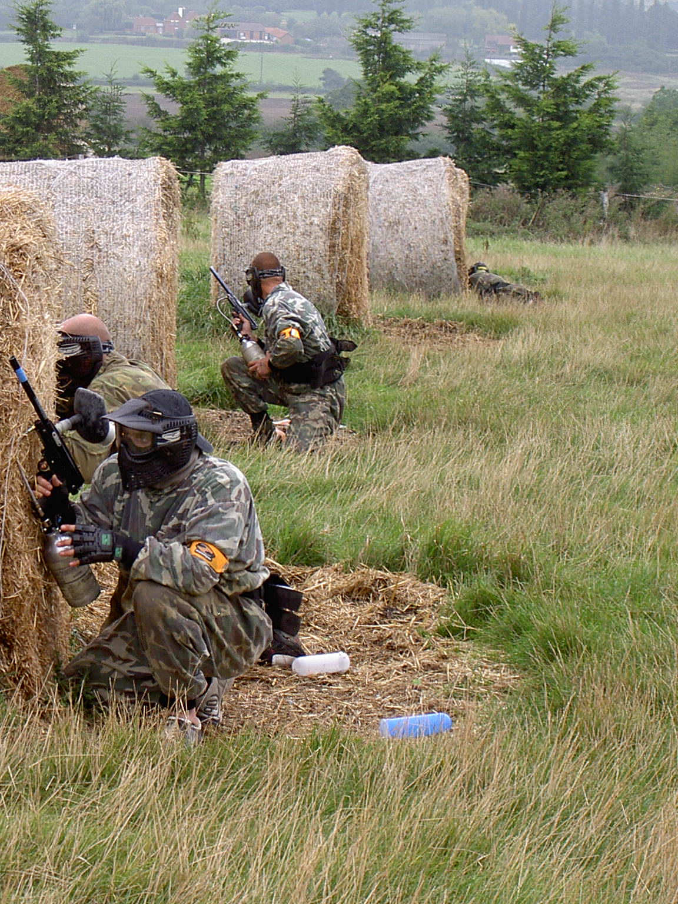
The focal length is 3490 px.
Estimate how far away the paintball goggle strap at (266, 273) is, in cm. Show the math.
Opposite edges: (244, 274), (285, 272)
Physical size ~ 22.5 cm
Size in the image = sqrt((285 - 244)**2 + (274 - 272)**2) = 41 px
Depth = focal length * physical size / size in the image = 3490 * 22.5 / 41 = 1915.2 cm
